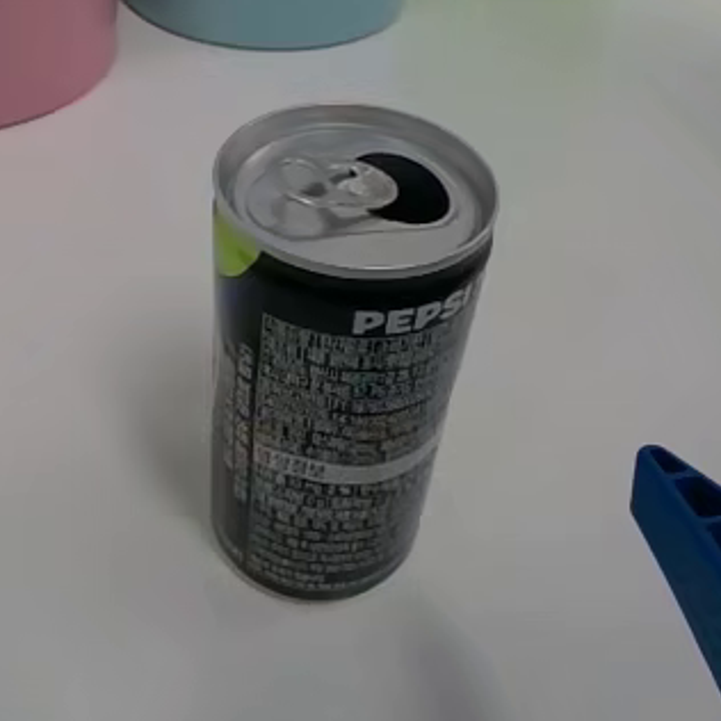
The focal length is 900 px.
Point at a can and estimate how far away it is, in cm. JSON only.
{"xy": [345, 281], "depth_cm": 14.9}
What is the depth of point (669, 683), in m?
0.197
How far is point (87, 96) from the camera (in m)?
0.378
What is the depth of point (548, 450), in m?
0.245
